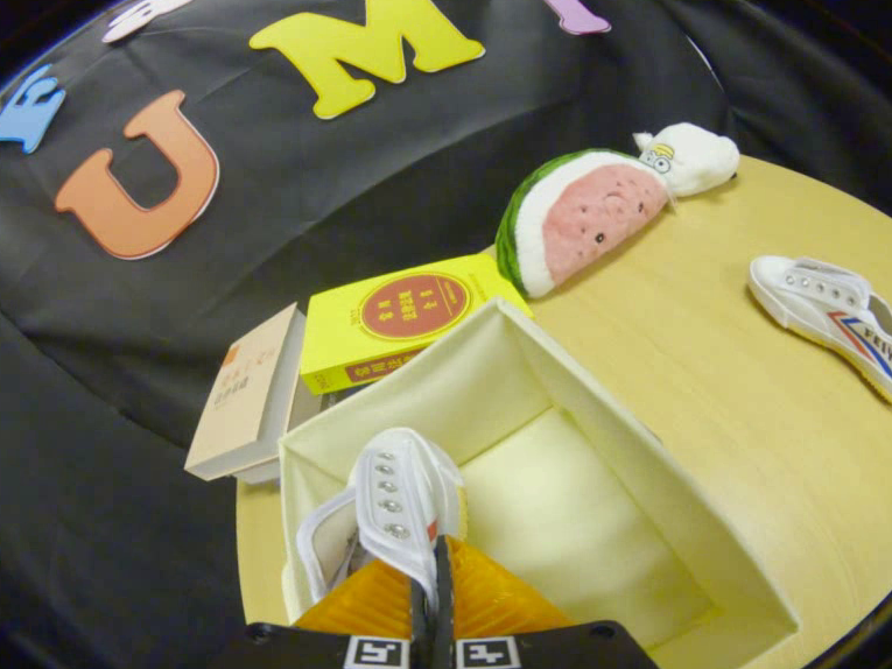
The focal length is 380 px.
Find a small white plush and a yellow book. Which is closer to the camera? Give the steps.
Small white plush: pixel (692, 153), depth: about 37.5 cm
Yellow book: pixel (376, 319), depth: about 43.2 cm
Compare the depths: 37.5 < 43.2
Closer to the camera: small white plush
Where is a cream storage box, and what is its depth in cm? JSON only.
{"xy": [594, 518], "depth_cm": 25.2}
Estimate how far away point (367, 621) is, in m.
0.078
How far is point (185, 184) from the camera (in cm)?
46.3
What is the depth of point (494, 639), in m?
0.063
